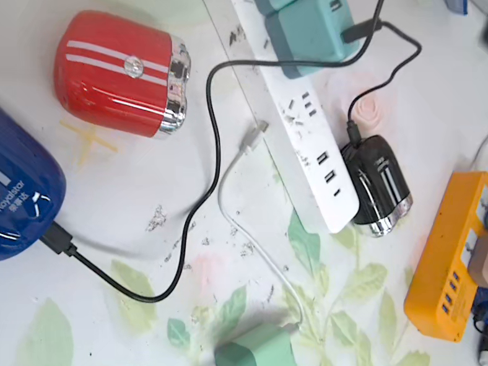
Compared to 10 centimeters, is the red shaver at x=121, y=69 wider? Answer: no
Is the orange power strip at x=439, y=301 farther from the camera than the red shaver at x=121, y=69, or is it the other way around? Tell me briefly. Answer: The more distant is the orange power strip.
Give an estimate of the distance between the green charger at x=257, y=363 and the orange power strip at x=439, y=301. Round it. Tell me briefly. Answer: It's about 20 centimeters.
